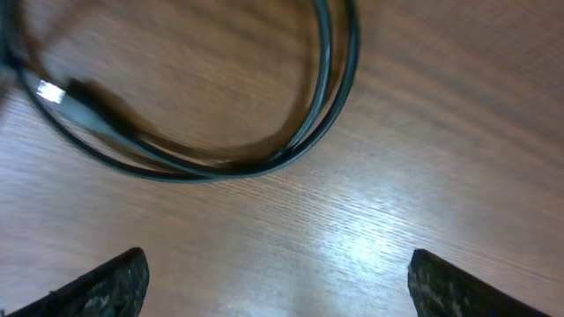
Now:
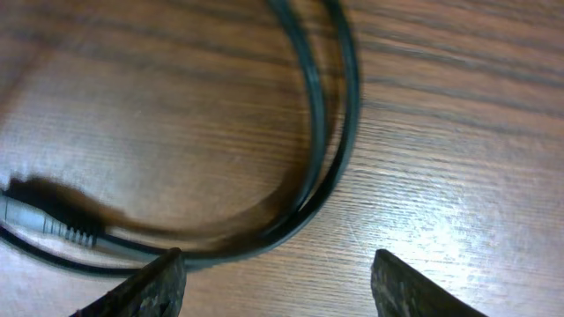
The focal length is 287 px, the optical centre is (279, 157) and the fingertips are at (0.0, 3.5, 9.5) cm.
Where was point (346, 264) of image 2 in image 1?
[313, 199]
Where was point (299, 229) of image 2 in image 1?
[286, 165]
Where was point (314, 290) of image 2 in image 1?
[285, 215]
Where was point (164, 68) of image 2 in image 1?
[215, 19]
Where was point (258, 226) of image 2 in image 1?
[257, 157]
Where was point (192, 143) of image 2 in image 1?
[224, 83]
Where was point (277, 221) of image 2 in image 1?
[271, 156]
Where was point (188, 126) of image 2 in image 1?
[225, 69]
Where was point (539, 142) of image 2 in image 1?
[460, 138]
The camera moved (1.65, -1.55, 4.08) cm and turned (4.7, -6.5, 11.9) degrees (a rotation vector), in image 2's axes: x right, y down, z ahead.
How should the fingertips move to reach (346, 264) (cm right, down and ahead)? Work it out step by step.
In image 1: (313, 199)
Lens distortion: small
With the camera's turn undone = (313, 199) rotated by (-4.7, 6.5, -11.9) degrees = (358, 213)
Disparity in y = 213 − 264 = -51 px
Pixels from centre = 213 − 157 = 56 px
Depth = (focal length × move down − pixels from centre × move ahead) ÷ disparity = (287 × (-1.55) − 56 × 4.08) ÷ (-51) = (-444.85 − 228.48) ÷ (-51) = -673.33 ÷ (-51) = 13.2 cm
Right of the camera = (x − centre x) × depth ÷ focal length = (346 − 279) × 13.2 ÷ 287 = 3.1 cm
Down from the camera = (y − centre y) × depth ÷ focal length = (264 − 157) × 13.2 ÷ 287 = 4.9 cm
Offset = (right, down, depth) − fingertips = (3.1, 4.9, 13.2) − (0.0, 3.5, 9.5) = (3.1, 1.4, 3.7) cm
Between the fingers? no
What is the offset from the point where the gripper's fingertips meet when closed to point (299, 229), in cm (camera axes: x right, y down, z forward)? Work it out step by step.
In image 1: (286, 165)
Lens distortion: small
With the camera's turn undone = (286, 165) rotated by (-4.7, 6.5, -11.9) degrees = (323, 184)
Disparity in y = 184 − 229 = -45 px
Pixels from centre = 184 − 157 = 27 px
Depth = (focal length × move down − pixels from centre × move ahead) ÷ disparity = (287 × (-1.55) − 27 × 4.08) ÷ (-45) = (-444.85 − 110.16) ÷ (-45) = -555.01 ÷ (-45) = 12.3 cm
Right of the camera = (x − centre x) × depth ÷ focal length = (299 − 279) × 12.3 ÷ 287 = 0.9 cm
Down from the camera = (y − centre y) × depth ÷ focal length = (229 − 157) × 12.3 ÷ 287 = 3.1 cm
Offset = (right, down, depth) − fingertips = (0.9, 3.1, 12.3) − (0.0, 3.5, 9.5) = (0.9, -0.4, 2.8) cm
Between the fingers? no
